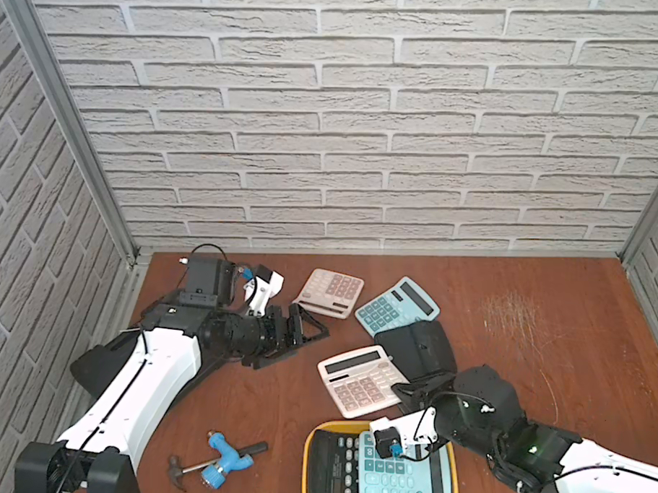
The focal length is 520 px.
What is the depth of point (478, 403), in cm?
59.5
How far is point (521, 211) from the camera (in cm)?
118.4
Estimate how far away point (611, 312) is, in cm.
114.2
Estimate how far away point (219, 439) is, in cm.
91.7
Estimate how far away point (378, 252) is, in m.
1.238
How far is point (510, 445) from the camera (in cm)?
62.6
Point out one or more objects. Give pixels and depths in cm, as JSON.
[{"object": "teal calculator keys up", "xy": [405, 303], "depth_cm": 110.4}, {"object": "black calculator face down", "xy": [426, 348], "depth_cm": 101.4}, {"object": "blue handled hammer", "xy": [214, 473], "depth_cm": 86.2}]
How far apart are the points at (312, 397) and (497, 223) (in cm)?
58.9
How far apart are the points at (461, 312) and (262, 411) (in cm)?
46.9
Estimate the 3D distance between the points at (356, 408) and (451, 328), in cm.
38.4
